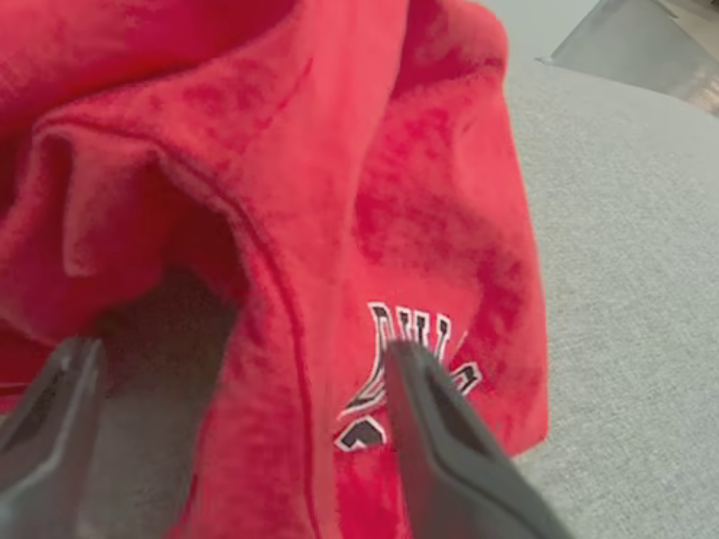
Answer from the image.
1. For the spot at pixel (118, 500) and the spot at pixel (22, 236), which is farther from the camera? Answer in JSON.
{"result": "spot at pixel (118, 500)"}
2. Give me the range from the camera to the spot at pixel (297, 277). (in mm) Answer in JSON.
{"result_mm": 93}
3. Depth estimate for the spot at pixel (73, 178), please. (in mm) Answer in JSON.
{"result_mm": 93}
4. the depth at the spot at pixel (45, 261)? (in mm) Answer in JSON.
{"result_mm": 104}
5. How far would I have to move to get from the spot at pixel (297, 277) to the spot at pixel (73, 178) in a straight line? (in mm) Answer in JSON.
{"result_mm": 34}
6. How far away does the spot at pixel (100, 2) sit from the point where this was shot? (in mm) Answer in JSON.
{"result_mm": 90}
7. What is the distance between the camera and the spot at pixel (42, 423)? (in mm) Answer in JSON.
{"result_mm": 83}
